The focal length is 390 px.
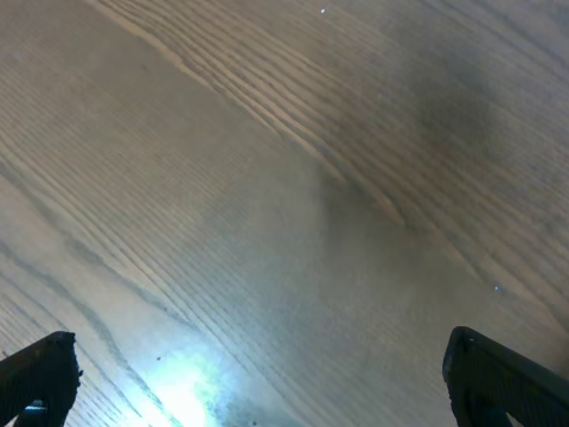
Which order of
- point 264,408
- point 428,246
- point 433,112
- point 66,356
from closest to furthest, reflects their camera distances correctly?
point 66,356 → point 264,408 → point 428,246 → point 433,112

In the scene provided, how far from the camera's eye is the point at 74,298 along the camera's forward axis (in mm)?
335

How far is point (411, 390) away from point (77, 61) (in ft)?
1.447

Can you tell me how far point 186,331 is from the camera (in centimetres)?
32.9

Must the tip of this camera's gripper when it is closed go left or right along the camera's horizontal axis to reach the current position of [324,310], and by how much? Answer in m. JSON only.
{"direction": "right", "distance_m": 0.042}

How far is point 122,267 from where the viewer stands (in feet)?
1.115

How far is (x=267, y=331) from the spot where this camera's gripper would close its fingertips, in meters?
0.244

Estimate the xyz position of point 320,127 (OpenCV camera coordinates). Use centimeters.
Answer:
(3.3, -8.0, 36.3)

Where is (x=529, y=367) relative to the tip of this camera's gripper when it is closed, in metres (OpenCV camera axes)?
(0.054, -0.005, -0.020)

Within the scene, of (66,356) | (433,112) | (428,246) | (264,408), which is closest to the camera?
(66,356)

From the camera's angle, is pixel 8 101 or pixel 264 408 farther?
pixel 8 101

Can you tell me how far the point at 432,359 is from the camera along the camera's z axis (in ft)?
1.064

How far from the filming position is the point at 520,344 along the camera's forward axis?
0.326 m

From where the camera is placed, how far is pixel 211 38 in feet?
1.251

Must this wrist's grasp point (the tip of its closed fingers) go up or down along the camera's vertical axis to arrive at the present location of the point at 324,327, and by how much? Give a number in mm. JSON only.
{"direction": "down", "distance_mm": 63}

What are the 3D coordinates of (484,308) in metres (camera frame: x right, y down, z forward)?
(0.165, 0.079, 0.332)

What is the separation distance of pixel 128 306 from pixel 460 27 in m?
0.404

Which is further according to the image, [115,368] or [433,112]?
[433,112]

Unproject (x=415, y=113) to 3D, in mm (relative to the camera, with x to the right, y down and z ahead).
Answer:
(119, -92, 364)

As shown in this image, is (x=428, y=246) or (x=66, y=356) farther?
(x=428, y=246)

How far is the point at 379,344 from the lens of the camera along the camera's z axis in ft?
1.073

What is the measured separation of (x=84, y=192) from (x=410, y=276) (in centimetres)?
30.7

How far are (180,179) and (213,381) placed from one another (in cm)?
18.1

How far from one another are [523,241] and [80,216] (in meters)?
0.396

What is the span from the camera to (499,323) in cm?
33.0

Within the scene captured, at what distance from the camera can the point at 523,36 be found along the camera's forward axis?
37.5cm

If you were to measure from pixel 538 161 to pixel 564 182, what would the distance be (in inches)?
1.05
